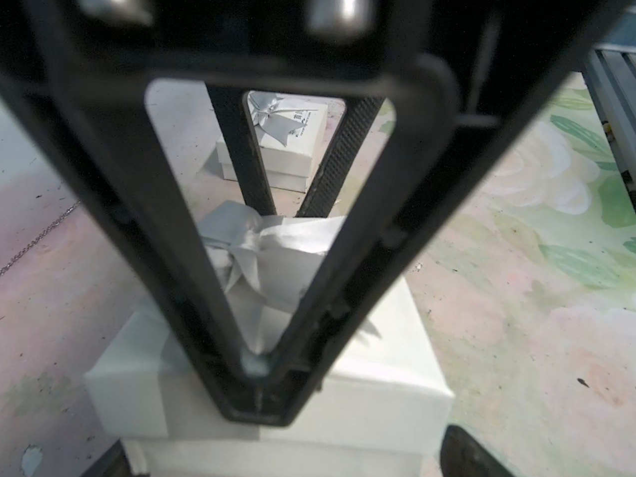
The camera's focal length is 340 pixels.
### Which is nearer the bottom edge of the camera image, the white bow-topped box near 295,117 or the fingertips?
The fingertips.

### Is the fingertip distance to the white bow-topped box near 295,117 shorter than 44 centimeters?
Yes.

